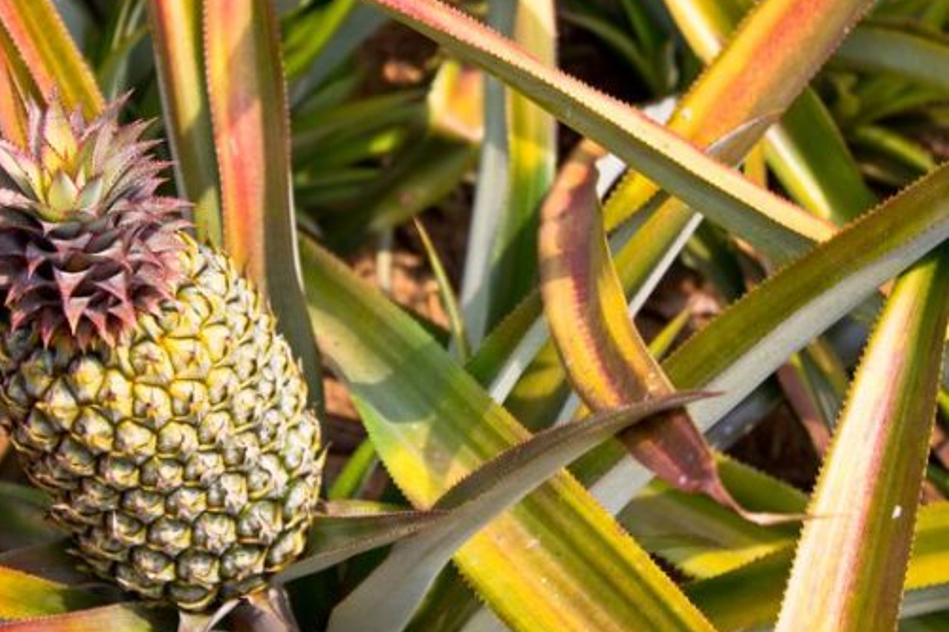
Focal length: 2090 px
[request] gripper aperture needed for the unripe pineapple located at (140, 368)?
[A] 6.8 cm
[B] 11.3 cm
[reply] B
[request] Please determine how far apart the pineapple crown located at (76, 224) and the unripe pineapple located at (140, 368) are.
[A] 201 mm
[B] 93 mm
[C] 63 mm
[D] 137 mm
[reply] C
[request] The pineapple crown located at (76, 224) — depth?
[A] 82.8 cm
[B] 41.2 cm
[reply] A
